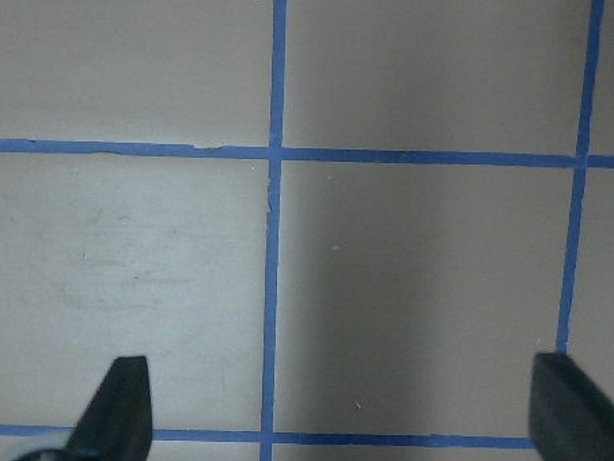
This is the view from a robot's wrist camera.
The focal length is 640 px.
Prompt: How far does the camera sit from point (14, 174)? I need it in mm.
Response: 490 millimeters

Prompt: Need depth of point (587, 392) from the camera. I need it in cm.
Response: 12.4 centimeters

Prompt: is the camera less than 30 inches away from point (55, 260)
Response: yes

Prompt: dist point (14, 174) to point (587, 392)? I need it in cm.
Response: 46.9 centimeters

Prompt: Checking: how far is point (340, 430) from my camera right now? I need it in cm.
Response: 53.5 centimeters

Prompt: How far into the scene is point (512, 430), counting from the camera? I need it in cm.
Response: 53.9 centimeters

